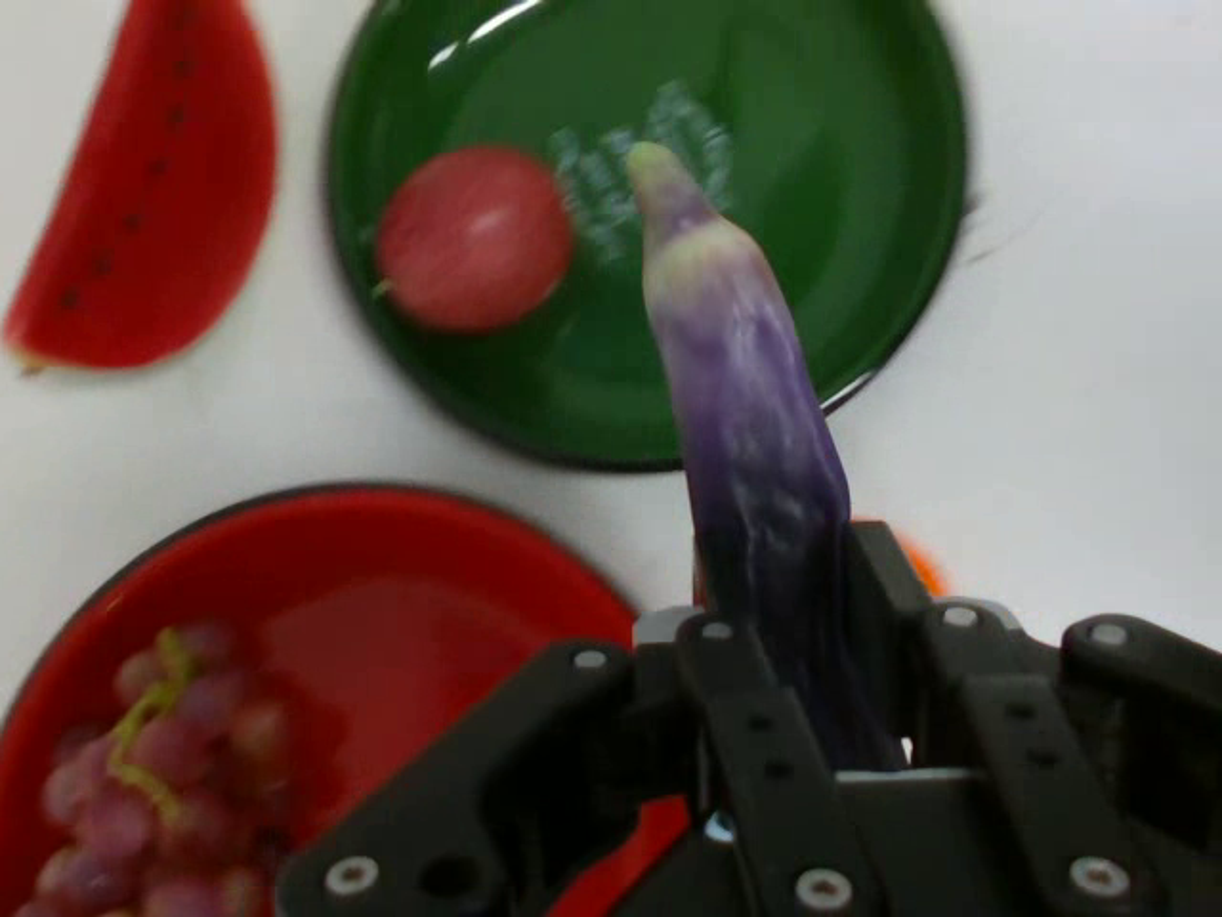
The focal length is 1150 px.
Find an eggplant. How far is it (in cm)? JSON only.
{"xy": [749, 440], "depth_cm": 18.9}
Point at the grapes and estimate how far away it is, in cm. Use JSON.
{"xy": [163, 801], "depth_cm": 34.1}
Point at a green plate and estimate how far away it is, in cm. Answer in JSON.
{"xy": [841, 230], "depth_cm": 41.1}
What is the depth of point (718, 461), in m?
0.191
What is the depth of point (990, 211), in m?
0.416
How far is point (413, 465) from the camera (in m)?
0.419
